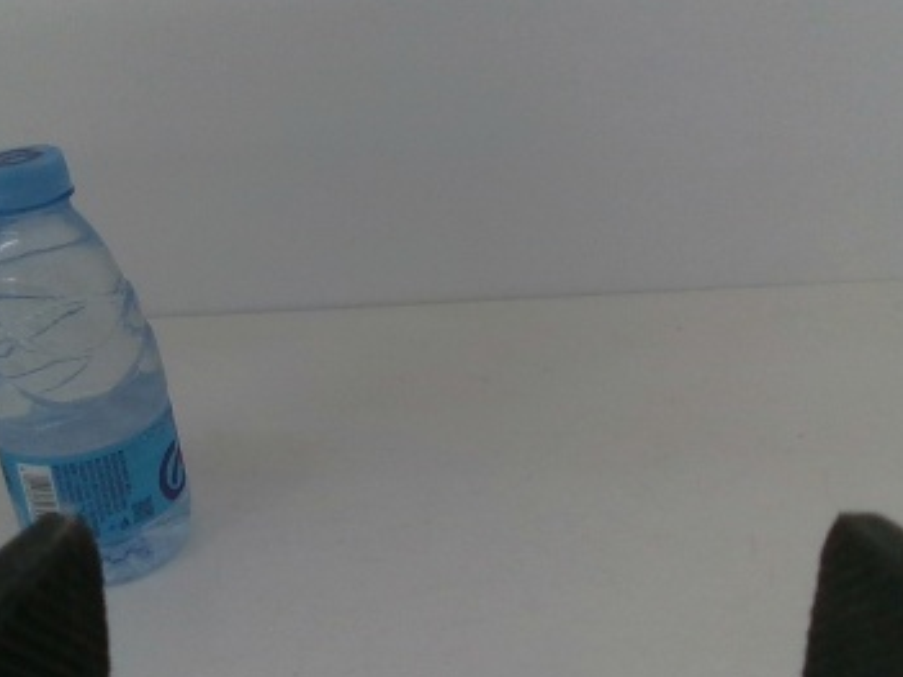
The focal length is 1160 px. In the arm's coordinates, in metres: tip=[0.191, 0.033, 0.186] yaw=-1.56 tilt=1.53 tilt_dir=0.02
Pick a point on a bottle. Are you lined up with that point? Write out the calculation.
Bottle: at (68, 359)
Spot straight below the gripper: below the image
Offset right in the image ≈ -0.130 m
Offset up in the image ≈ 0.266 m
Image right, in the arm's axes = (cos(yaw), sin(yaw)) = (cos(-1.56), sin(-1.56)) = (0.011, -1.000)
Image up, in the arm's axes = (-sin(yaw), cos(yaw)) = (1.000, 0.011)
Move = offset right × image right + offset up × image up = -0.130 × (0.011, -1.000) + 0.266 × (1.000, 0.011) = (0.265, 0.133) m
Goal = tip + move = (0.191, 0.033) + (0.265, 0.133) = (0.456, 0.166) m
Distance to move = √(0.265² + 0.133²) = 0.297 m
Lined up (within 0.02 m)? 0.297 ≥ 0.02, so no
